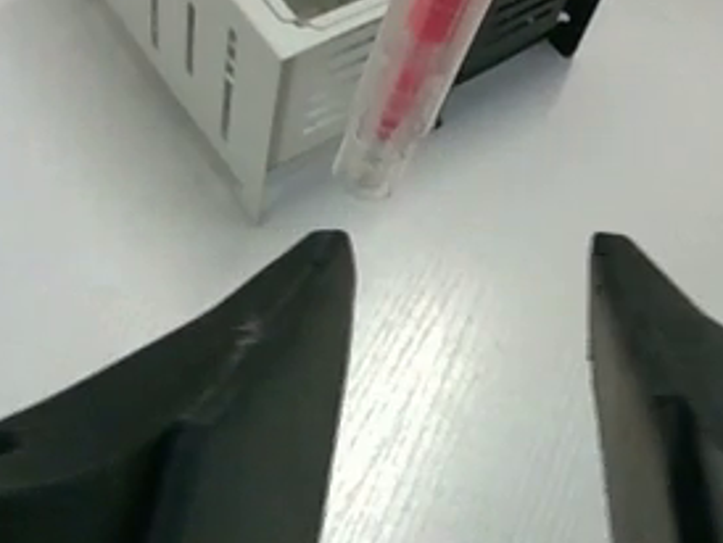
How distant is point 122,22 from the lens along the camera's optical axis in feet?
1.717

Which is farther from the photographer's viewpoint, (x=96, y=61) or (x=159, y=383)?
(x=96, y=61)

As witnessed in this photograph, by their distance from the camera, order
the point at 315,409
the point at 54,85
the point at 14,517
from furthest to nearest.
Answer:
1. the point at 54,85
2. the point at 315,409
3. the point at 14,517

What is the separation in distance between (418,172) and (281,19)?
5.94 inches

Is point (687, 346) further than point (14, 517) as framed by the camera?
Yes

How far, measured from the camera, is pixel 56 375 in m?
0.459

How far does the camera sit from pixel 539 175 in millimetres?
541

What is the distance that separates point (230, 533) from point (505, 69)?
1.667 ft

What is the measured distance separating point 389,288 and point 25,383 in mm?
161

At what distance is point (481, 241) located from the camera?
51.8cm

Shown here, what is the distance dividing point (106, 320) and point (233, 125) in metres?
0.101

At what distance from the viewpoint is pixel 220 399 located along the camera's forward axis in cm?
8.9

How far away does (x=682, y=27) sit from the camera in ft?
1.994

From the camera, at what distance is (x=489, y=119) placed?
0.553m

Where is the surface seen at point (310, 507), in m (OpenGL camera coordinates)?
(-0.005, -0.027, -0.124)

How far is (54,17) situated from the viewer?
1.783 ft

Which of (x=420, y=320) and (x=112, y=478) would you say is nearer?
(x=112, y=478)

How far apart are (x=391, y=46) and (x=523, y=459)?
0.379m

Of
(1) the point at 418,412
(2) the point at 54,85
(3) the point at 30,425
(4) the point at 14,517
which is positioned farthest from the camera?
(2) the point at 54,85

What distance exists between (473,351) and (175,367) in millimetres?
399

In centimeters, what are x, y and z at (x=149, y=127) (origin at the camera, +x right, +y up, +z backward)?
(-10.3, 7.2, -52.0)

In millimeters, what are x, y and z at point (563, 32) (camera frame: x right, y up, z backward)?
(115, 136, -573)

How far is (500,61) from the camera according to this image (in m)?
0.566
